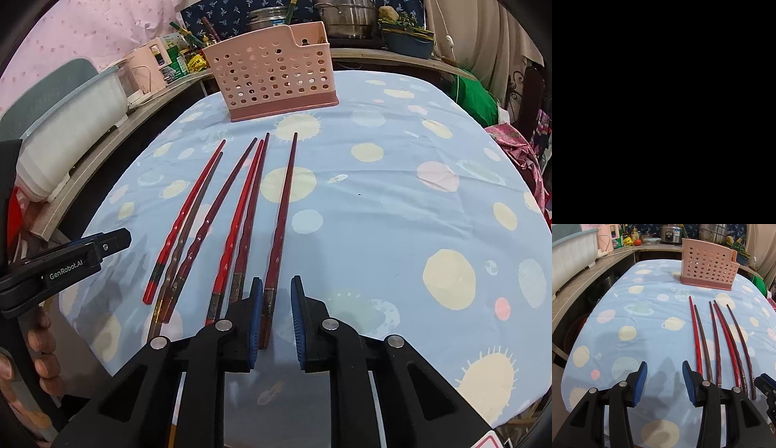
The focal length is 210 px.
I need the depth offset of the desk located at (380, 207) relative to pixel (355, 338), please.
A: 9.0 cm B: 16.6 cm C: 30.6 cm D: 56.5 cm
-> A: 9.0 cm
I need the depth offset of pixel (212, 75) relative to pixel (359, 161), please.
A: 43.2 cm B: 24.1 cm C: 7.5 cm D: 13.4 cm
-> A: 43.2 cm
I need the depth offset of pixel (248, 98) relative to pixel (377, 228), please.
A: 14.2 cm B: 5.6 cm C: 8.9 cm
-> A: 14.2 cm
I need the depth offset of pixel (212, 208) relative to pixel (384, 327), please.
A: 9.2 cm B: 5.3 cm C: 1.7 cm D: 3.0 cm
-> A: 9.2 cm
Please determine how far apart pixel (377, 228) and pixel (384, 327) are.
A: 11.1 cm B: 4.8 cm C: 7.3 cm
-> C: 7.3 cm
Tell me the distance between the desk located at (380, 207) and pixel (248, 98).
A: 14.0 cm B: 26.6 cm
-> B: 26.6 cm
